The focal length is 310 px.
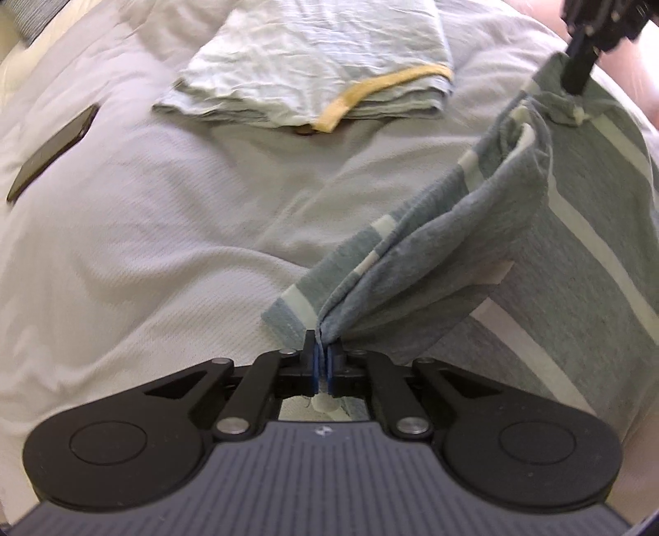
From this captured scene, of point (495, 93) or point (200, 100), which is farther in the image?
point (200, 100)

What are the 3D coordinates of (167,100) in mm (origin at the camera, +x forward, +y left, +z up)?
(223, 142, 147)

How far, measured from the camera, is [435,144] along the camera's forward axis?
0.604 feet

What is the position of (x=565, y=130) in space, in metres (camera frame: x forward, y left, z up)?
(0.160, -0.177, 0.099)

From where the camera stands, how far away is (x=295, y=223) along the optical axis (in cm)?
20.8

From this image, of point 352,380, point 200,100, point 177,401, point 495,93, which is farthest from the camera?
point 200,100

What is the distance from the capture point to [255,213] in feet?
0.715

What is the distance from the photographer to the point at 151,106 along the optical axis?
0.744 ft

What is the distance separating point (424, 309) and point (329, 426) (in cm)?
9.8

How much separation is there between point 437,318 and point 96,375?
10.63 inches

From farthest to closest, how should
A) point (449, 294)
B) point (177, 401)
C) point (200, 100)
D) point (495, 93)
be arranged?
point (200, 100)
point (495, 93)
point (449, 294)
point (177, 401)

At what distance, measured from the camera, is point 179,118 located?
231 mm

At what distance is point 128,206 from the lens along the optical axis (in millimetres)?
209

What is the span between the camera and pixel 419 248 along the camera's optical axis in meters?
0.129

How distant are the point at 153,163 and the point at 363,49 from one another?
7.85 inches

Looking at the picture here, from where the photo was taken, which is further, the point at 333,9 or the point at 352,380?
the point at 333,9

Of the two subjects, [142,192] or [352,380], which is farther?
[142,192]

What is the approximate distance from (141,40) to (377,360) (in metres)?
0.539

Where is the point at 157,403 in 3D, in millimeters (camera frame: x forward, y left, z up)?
(62, 41, -34)

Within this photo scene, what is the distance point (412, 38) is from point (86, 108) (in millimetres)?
357

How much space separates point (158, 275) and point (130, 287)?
28 millimetres

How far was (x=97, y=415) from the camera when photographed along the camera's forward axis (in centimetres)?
5.2

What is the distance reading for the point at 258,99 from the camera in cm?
21.5
